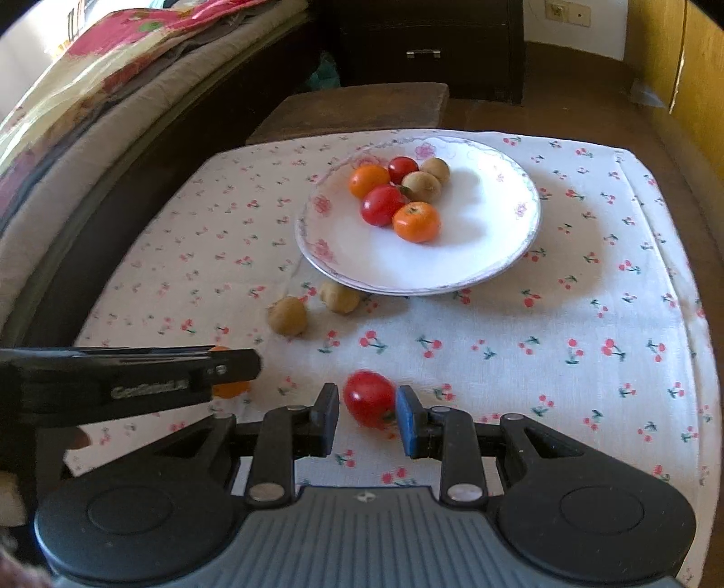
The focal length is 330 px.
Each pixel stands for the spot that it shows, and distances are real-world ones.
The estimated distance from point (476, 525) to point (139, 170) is 52.6 cm.
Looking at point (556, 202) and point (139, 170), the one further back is point (139, 170).
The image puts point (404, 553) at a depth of 4.2 cm.
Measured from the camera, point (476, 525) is 4.7 cm away.
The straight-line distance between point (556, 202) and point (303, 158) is 28.4 cm.
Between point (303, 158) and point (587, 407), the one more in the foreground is point (587, 407).
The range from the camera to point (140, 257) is 33.6 cm.
